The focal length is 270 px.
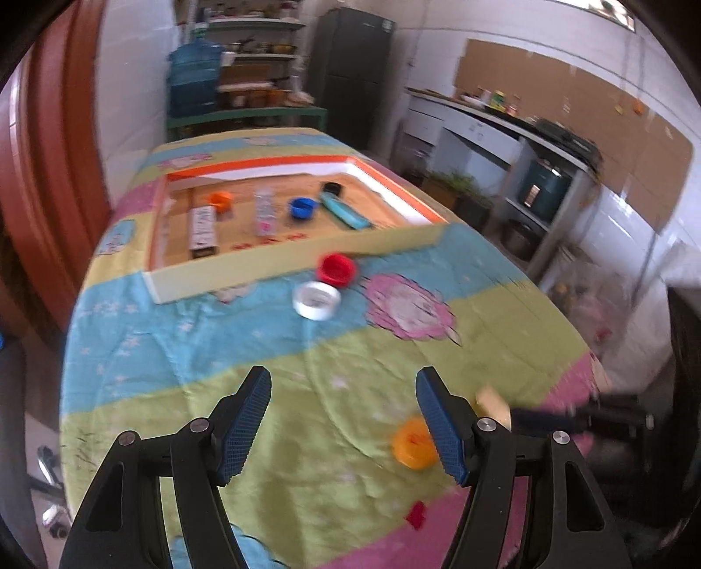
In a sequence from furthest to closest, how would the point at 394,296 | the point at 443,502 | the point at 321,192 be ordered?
the point at 321,192
the point at 394,296
the point at 443,502

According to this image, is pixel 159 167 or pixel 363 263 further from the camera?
pixel 159 167

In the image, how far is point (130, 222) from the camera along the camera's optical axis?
0.247 meters

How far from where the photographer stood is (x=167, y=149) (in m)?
0.494

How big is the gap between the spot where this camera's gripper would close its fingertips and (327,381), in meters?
0.039

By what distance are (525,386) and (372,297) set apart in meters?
0.154

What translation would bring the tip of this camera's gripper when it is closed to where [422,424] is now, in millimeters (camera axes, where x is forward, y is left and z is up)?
(10, -45, -37)

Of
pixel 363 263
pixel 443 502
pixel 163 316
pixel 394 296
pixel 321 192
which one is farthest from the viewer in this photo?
pixel 321 192

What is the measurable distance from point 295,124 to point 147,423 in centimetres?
262.4

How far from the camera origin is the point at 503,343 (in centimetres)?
21.1

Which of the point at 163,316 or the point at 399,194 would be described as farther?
the point at 399,194

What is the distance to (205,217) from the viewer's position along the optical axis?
243mm

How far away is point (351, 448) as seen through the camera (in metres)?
0.136

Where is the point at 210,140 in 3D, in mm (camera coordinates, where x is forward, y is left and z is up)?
(542, 348, 409)

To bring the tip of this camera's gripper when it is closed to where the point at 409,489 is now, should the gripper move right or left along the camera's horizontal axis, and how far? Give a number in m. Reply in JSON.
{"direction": "right", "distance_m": 0.036}

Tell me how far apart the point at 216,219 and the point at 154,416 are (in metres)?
0.215

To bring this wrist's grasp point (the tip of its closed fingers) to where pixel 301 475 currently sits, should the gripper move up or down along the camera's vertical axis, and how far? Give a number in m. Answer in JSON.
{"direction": "down", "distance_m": 0.058}

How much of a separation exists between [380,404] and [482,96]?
2088 mm

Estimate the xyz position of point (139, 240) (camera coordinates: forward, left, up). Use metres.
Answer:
(0.226, 0.225, 0.065)

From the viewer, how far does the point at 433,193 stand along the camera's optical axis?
1473 mm

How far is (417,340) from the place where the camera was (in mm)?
199

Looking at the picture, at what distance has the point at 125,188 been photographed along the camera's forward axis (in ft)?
1.052

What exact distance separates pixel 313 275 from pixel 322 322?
50mm

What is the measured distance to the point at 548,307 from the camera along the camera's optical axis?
0.873 ft

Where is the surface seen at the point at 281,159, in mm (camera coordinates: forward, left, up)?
(358, 96, 210)

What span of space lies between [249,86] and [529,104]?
5.426 ft
